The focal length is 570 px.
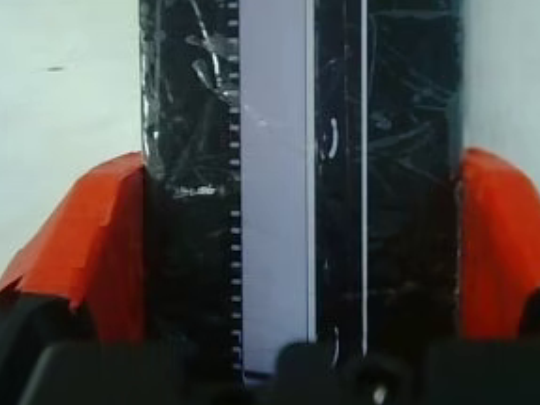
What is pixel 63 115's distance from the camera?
0.492 feet

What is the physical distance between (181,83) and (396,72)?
4.4 cm

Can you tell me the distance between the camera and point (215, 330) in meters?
0.115

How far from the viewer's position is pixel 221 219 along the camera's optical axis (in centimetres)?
11.6

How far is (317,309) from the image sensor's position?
0.112m

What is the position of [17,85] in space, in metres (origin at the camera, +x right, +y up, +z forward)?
(-0.066, 0.030, 0.153)

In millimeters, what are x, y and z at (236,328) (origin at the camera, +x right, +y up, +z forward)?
(-7, -25, 114)

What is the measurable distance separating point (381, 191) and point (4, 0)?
12.0 centimetres

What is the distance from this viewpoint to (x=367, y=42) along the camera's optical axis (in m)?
0.114

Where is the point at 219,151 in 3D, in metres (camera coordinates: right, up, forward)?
(-0.010, 0.010, 0.117)

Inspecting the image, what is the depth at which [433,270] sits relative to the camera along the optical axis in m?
0.112

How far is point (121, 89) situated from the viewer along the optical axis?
15.3 cm

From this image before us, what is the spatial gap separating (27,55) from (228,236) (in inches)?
3.28

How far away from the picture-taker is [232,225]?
0.379ft

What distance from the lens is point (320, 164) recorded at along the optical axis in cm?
11.4

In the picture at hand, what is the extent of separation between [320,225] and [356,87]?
1.13 inches

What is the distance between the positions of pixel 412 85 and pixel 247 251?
0.047 m
